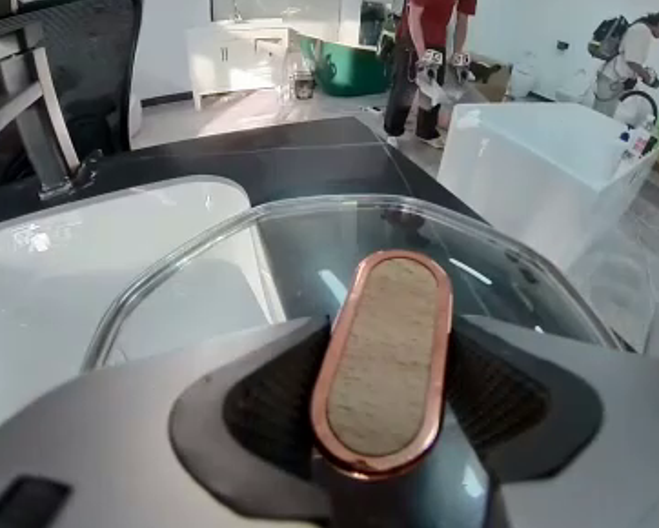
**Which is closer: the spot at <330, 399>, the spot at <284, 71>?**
spot at <330, 399>

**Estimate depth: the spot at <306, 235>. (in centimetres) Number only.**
21.1

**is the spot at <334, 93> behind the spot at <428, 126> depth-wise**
yes

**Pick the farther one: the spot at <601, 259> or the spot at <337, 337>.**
spot at <601, 259>

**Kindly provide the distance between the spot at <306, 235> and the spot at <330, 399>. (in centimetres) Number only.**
13.8

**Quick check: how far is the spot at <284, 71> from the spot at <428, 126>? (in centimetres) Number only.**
167.8

